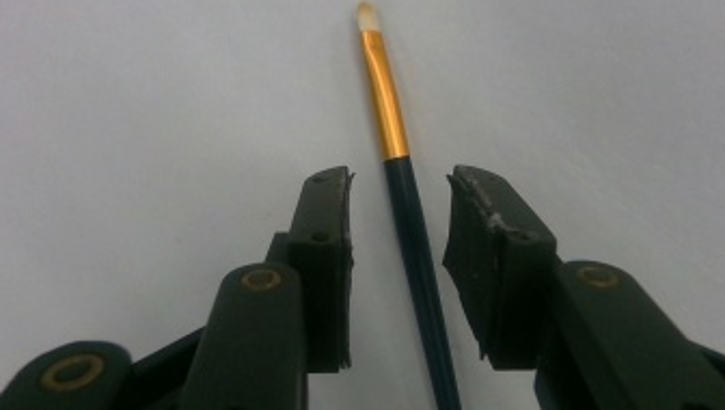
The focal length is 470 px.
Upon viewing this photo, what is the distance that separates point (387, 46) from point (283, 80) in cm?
3.1

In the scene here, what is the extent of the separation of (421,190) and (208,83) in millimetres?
68

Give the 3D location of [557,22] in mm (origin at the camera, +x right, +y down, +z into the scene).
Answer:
(57, -53, 136)

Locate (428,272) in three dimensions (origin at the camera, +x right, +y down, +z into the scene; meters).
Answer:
(0.019, 0.019, 0.131)

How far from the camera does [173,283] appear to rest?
13.3 centimetres

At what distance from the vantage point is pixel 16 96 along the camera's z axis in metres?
0.134

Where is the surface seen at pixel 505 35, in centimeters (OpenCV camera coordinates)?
(4.1, -4.9, 13.6)

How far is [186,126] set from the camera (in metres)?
0.134

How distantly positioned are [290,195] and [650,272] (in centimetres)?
10.6

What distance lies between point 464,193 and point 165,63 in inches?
3.69

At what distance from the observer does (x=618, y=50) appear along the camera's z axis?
0.136 m

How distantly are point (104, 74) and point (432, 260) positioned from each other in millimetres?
107

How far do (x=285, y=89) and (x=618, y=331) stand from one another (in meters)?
0.105

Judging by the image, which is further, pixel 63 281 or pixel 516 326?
pixel 63 281

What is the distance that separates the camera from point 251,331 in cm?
6.3

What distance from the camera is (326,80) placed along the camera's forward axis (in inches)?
5.31

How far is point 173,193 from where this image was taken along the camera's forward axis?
13.4 centimetres

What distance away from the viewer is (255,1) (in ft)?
0.444

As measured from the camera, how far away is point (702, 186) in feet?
0.441

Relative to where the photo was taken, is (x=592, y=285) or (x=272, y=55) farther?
(x=272, y=55)
